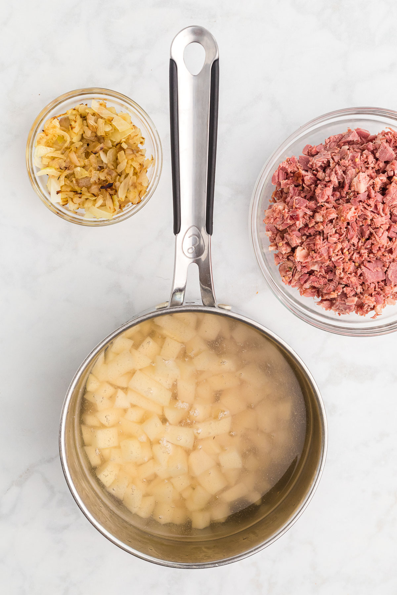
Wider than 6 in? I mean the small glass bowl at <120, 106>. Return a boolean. False
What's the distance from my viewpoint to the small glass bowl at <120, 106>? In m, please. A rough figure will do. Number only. 0.38
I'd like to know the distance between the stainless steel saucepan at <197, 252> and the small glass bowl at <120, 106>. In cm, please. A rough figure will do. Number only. 13
